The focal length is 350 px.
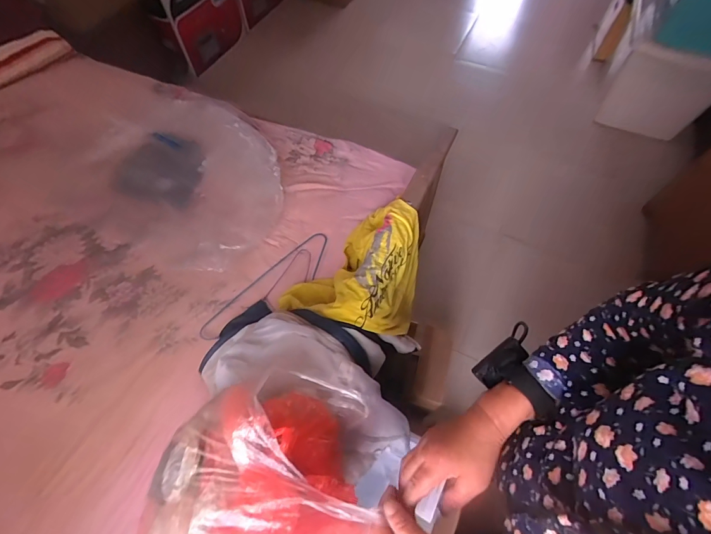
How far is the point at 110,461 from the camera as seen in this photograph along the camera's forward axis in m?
0.714

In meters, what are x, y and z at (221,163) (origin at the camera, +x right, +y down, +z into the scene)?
(-0.416, -0.320, 1.093)

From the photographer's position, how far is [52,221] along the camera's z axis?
3.460ft

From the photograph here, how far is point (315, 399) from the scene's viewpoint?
1.807ft

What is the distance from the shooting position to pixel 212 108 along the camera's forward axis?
1.238 meters

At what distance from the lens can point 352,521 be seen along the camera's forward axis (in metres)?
0.387

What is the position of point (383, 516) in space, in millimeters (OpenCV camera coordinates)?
(30, 276, 391)

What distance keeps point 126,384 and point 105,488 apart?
0.661 feet

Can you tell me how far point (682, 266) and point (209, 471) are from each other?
194.0 cm

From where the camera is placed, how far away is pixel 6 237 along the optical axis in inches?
41.03

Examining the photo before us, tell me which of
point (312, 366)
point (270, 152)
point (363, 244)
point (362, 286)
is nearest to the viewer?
point (312, 366)

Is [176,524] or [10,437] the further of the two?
[10,437]

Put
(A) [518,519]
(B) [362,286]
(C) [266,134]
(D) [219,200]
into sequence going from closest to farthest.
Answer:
(A) [518,519] → (B) [362,286] → (D) [219,200] → (C) [266,134]

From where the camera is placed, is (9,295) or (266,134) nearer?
(9,295)

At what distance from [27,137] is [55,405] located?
105.0cm

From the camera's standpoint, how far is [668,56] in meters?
1.614

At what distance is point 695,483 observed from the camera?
0.194m

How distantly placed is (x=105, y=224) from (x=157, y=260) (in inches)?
8.95

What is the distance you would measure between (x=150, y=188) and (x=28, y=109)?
0.876m

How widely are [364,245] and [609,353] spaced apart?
0.601 m

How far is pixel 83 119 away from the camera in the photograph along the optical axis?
4.374 ft

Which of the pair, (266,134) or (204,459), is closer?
(204,459)

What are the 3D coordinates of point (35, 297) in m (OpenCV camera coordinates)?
(-0.840, 0.081, 0.927)
